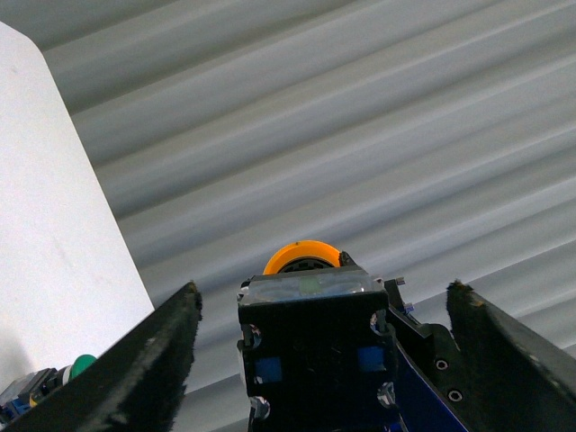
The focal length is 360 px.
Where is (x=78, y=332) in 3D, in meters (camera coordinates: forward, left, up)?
(0.463, 0.272, -0.145)

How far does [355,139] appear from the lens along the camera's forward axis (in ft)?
2.828

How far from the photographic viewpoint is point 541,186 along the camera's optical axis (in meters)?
0.900

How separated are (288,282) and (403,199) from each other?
830mm

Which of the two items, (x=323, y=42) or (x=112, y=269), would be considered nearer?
(x=112, y=269)

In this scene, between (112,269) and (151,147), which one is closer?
(112,269)

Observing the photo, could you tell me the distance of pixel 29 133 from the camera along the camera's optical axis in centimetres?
52.4

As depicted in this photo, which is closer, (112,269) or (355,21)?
(112,269)

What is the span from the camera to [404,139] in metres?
0.868

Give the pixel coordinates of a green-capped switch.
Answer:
(79, 364)

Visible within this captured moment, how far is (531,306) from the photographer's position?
0.933 m

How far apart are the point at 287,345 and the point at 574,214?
3.614 ft

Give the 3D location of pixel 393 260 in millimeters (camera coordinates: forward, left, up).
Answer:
(897, -265, -98)

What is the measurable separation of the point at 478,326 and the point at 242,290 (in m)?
0.062

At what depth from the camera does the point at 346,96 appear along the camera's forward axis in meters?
0.850

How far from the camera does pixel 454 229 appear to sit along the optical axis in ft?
2.952

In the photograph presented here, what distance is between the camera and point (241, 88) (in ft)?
2.743

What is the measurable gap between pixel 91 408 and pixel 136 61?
90.7 cm
